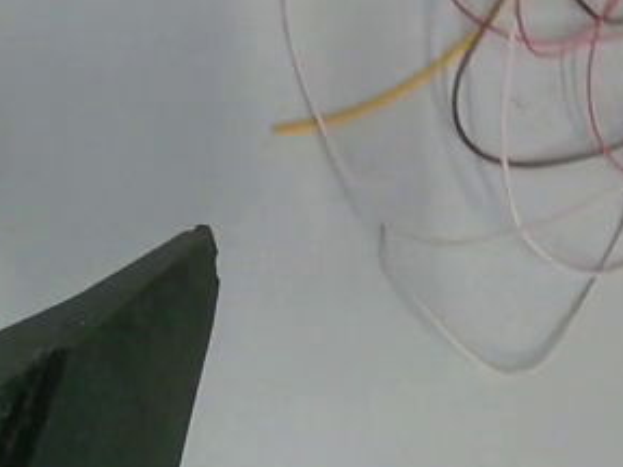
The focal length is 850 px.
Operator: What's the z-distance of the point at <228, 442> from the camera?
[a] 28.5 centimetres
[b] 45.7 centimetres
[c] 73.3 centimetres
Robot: [a]
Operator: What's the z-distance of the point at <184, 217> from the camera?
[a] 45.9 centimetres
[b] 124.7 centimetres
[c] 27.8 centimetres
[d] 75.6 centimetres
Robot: [c]
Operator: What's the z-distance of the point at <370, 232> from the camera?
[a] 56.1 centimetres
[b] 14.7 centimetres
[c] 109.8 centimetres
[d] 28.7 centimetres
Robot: [d]
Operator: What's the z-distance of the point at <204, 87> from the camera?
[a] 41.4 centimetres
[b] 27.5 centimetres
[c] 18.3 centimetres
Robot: [b]
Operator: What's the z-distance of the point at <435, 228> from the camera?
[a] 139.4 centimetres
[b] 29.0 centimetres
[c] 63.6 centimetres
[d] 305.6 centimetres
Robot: [b]
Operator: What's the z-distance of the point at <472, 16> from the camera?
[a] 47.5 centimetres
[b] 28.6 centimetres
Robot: [b]
